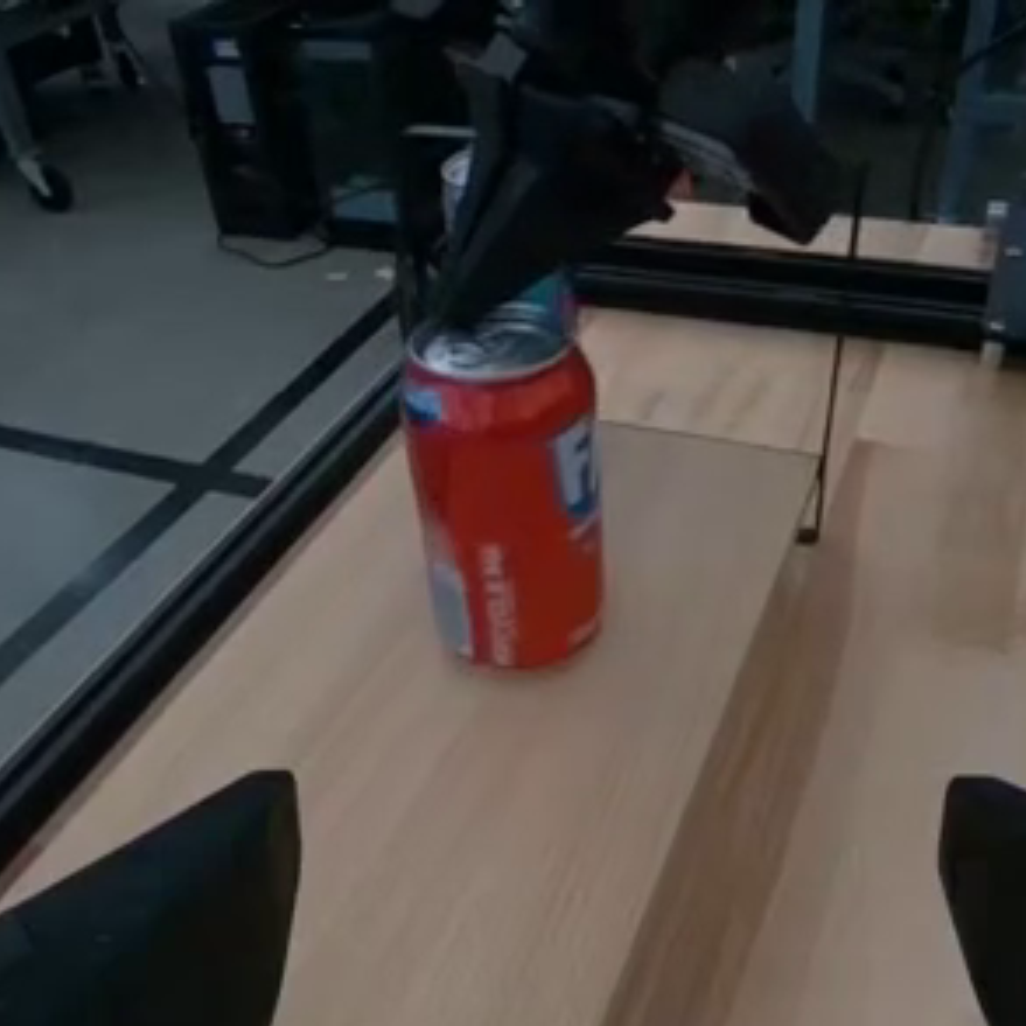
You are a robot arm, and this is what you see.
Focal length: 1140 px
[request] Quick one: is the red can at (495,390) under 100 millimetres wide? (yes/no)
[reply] Yes
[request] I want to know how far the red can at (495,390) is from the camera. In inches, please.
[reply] Roughly 14.1 inches.
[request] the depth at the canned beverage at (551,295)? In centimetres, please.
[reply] It's about 38.8 centimetres away.
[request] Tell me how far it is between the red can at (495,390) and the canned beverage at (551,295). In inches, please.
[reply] My estimate is 2.1 inches.
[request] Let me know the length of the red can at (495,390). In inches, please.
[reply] Around 4.9 inches, longest side.
